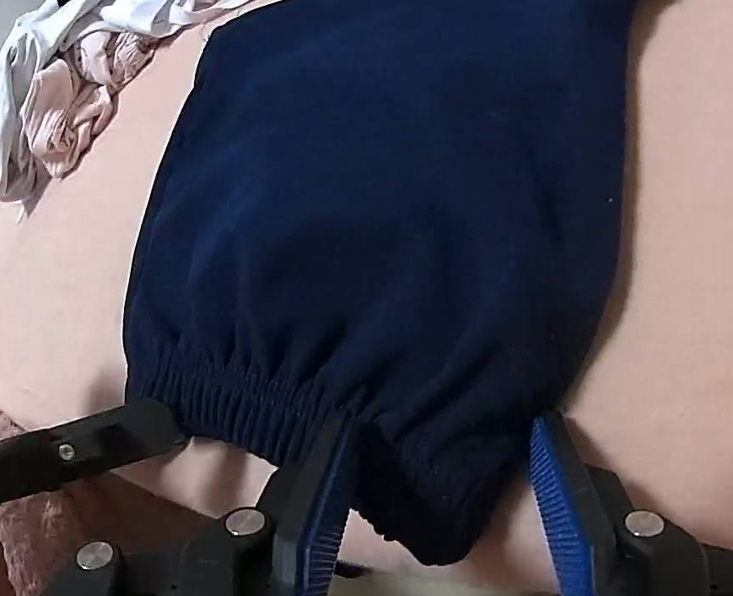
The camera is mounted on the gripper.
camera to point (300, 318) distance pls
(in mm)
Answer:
around 153 millimeters
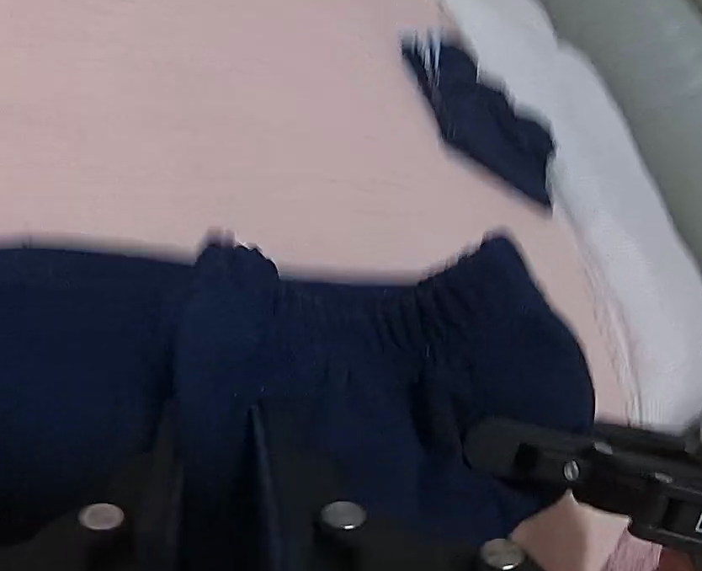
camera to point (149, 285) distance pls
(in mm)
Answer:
around 133 millimeters
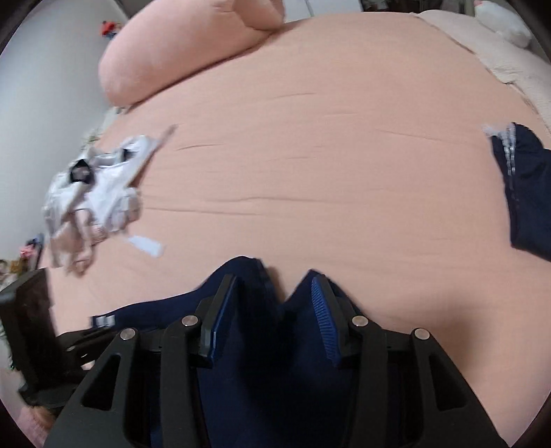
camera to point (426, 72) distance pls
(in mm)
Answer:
around 213 millimeters
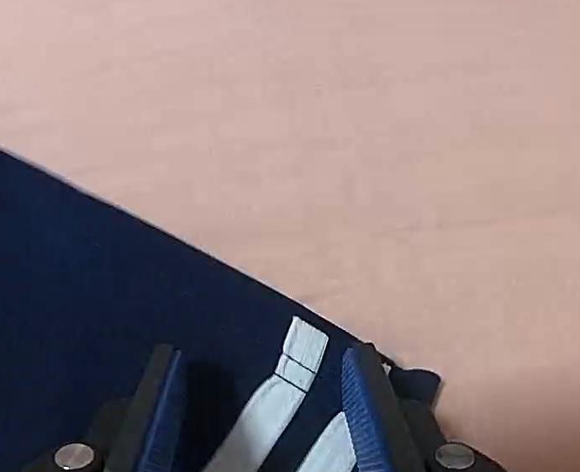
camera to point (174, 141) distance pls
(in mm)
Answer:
around 171 millimeters
